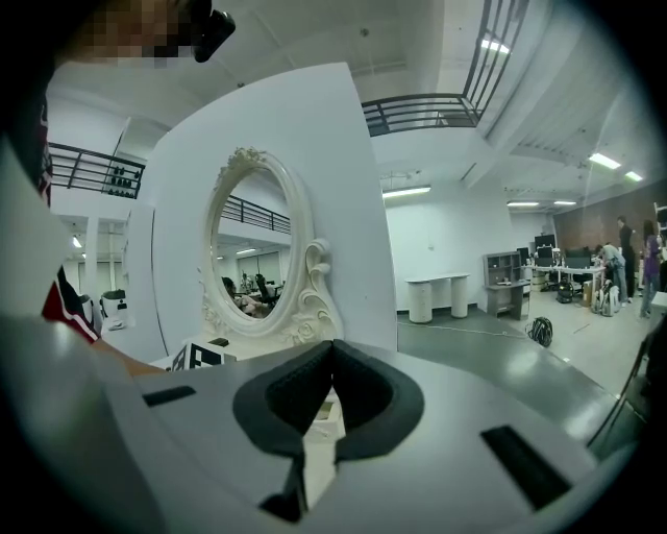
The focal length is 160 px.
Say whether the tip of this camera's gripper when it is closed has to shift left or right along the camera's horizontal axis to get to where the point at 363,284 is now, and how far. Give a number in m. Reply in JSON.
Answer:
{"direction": "right", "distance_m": 0.084}

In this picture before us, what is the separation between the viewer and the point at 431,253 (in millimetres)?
2770

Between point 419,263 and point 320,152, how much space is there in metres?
2.984

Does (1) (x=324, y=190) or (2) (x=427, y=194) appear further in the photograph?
(2) (x=427, y=194)

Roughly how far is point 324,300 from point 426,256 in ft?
9.953

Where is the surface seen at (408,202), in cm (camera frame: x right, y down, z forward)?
(149.9, -126.2, 289.6)

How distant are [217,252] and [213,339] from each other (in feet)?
1.254

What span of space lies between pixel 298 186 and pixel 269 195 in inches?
5.95

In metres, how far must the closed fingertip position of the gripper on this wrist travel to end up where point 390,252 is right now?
0.335

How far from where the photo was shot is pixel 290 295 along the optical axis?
0.420 m

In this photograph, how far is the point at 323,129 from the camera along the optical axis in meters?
0.420

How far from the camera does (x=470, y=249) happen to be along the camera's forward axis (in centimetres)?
249.8

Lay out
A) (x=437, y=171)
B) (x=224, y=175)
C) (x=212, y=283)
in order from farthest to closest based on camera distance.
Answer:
(x=437, y=171)
(x=212, y=283)
(x=224, y=175)

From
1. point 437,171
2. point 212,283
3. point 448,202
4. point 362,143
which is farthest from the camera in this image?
point 448,202

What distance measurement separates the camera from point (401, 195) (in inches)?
115.02

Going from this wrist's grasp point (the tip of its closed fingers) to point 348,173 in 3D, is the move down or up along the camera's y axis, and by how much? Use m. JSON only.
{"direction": "up", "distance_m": 0.312}

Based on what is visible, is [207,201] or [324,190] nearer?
[324,190]

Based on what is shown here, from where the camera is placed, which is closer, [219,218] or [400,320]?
[219,218]

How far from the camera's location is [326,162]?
1.379 feet

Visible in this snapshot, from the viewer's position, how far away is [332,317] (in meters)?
0.391

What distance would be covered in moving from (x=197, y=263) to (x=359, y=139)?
0.819m

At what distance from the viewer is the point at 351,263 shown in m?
0.413

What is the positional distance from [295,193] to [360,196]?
182 millimetres

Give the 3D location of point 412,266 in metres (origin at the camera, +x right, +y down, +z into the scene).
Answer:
(1.530, 0.029, 2.893)

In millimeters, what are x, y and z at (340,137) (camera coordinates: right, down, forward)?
(19, -397, 409)

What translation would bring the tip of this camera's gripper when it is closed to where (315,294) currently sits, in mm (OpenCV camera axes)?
(-42, 24, 296)

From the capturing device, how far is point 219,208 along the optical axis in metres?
0.576
